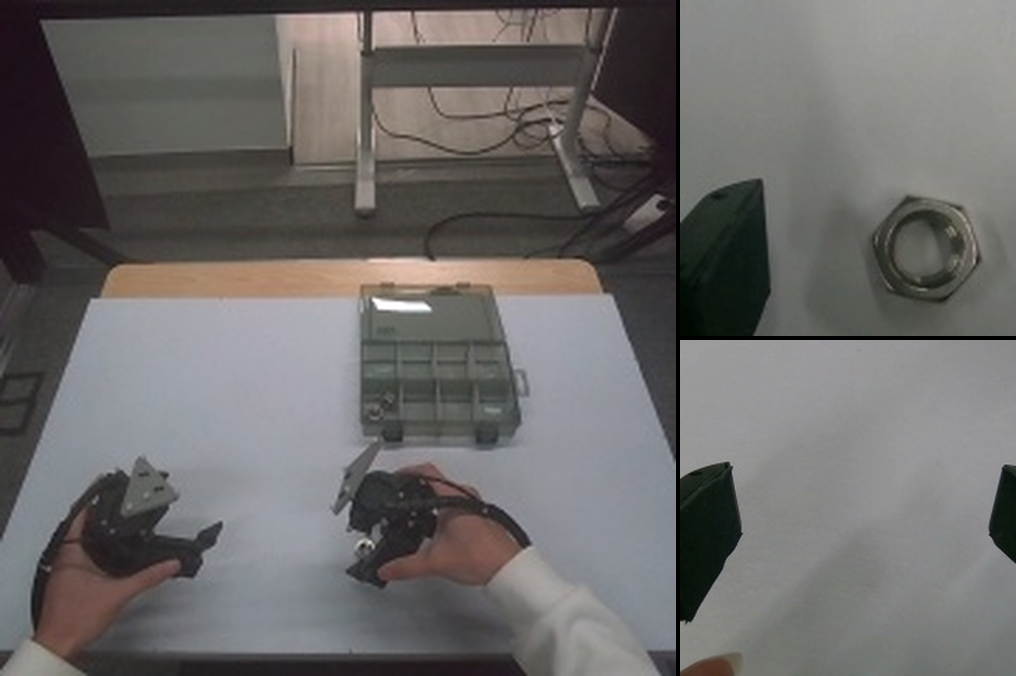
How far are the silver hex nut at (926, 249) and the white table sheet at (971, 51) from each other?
Around 0.047 m, point to point.

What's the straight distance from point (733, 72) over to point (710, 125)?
approx 0.014 m

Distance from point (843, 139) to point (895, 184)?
Around 0.016 m, point to point.

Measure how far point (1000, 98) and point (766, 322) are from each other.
0.074 m or so.

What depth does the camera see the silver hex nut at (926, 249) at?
The camera is 0.115 m from the silver hex nut at (926, 249).

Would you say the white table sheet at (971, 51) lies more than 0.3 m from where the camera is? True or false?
False

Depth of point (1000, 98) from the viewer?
Roughly 0.117 m from the viewpoint.

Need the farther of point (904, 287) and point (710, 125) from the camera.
Point (710, 125) is more distant.

